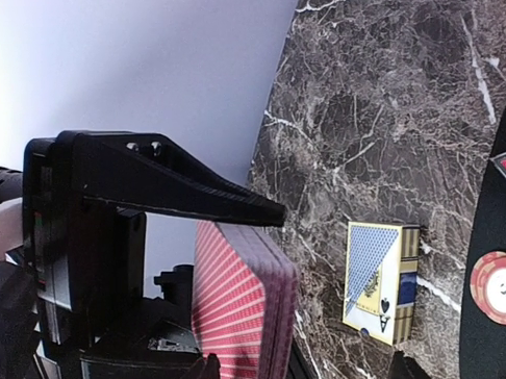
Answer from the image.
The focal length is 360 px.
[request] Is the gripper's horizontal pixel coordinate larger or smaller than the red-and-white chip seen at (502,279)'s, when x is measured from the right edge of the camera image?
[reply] Larger
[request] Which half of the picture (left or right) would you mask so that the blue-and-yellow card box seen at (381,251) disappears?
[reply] Right
